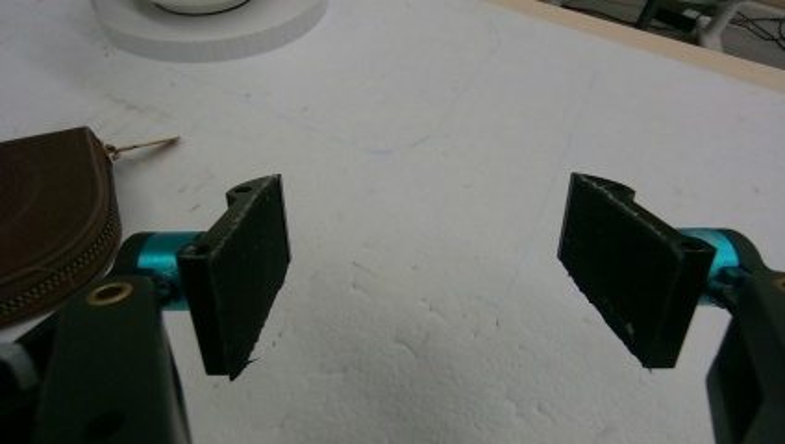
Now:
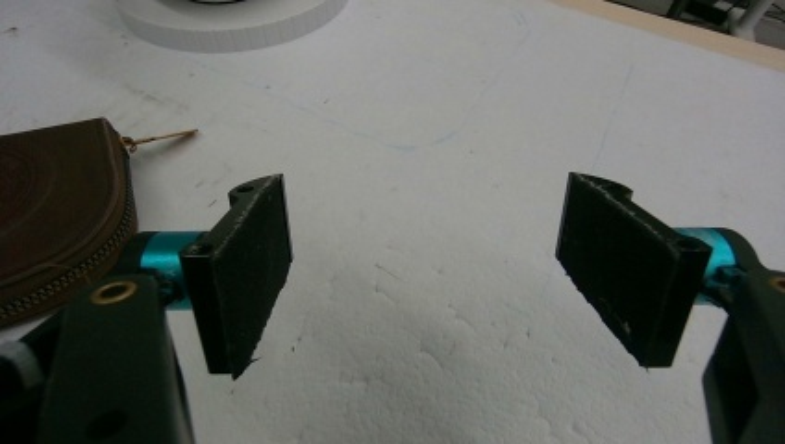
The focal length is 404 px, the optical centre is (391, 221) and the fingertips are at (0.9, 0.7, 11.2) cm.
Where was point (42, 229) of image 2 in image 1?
[27, 234]
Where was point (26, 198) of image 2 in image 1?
[11, 205]
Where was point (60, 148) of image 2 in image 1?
[43, 157]
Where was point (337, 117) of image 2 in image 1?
[316, 124]
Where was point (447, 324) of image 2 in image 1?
[420, 317]
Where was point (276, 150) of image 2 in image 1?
[257, 156]
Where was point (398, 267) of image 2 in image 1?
[375, 264]
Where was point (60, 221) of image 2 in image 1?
[45, 226]
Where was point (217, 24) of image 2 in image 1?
[198, 35]
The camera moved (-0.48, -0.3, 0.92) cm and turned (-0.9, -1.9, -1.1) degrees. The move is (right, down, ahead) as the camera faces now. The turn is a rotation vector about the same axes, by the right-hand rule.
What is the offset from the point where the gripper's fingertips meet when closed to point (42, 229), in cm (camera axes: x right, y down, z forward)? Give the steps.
Same point in image 1: (27, 234)
Lens distortion: small
With the camera's turn undone = (27, 234) rotated by (0.9, 1.9, 1.1) degrees = (51, 221)
Shift in x = 51 - 42 = 9 px, too small to triangulate
Estimated depth ~ 14.5 cm
Right of the camera ~ -12.7 cm
Down from the camera ~ 0.3 cm
From the fingertips = (right, down, depth) - fingertips = (-12.7, 0.3, 14.5) - (0.9, 0.7, 11.2) = (-13.6, -0.4, 3.3) cm
Between the fingers? no
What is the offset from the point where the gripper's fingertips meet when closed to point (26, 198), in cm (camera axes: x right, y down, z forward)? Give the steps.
Same point in image 1: (11, 205)
Lens distortion: small, but the shift is too small to rely on once the turn is undone
Estimated depth ~ 15.3 cm
Right of the camera ~ -14.0 cm
Down from the camera ~ -0.9 cm
From the fingertips = (right, down, depth) - fingertips = (-14.0, -0.9, 15.3) - (0.9, 0.7, 11.2) = (-14.9, -1.6, 4.1) cm
Between the fingers? no
